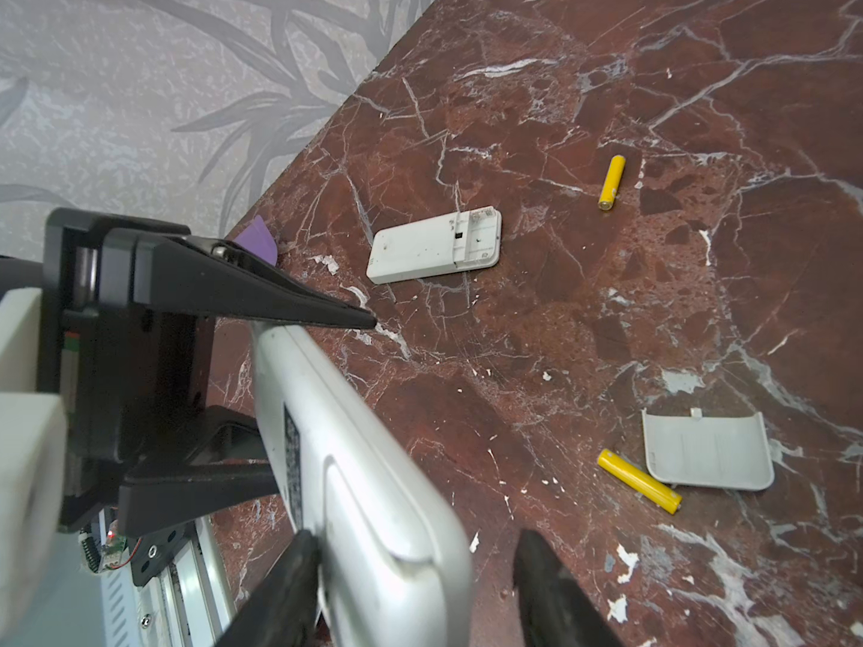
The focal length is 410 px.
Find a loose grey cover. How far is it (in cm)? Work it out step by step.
Location: (706, 452)
Edge pixels: (706, 487), (709, 416)
Apparent span = sqrt((709 - 706)**2 + (487 - 416)**2) = 71 px
Actual span ~ 3.7 cm
Distance from the camera = focal length * actual span / apparent span = 410 * 3.7 / 71 = 21.4 cm
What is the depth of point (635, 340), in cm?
26.7
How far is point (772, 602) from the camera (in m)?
0.189
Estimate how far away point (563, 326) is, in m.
0.294
